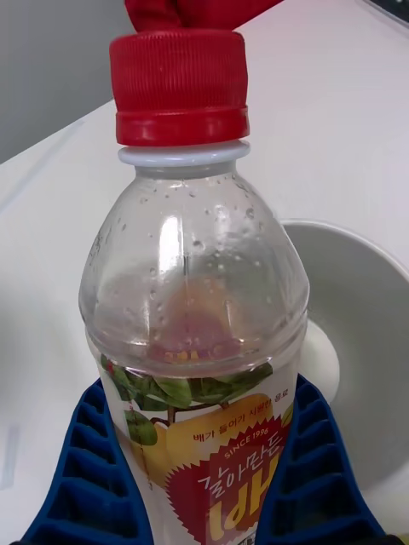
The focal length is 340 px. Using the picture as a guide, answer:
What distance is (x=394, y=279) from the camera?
0.257 m

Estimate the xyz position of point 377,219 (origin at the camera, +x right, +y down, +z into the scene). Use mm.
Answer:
(265, -84, 500)

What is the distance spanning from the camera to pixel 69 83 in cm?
114.8

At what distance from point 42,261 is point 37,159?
0.223m

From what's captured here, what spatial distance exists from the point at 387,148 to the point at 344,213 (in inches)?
5.31

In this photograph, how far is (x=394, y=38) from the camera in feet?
1.959

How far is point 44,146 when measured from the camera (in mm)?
663

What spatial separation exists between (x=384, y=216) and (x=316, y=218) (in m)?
0.099

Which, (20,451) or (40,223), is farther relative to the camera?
(40,223)

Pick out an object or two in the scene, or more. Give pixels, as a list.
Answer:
- bottle (192,281)

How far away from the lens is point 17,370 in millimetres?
517

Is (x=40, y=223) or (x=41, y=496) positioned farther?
(x=40, y=223)

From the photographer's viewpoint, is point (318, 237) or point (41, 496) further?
point (41, 496)

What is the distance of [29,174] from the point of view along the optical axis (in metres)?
0.645

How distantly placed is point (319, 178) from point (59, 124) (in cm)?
105.2

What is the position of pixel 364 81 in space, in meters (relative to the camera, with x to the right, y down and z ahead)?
(0.287, -0.341, 0.580)

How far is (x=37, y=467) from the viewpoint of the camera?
0.464 m

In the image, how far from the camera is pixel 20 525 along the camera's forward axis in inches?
17.40
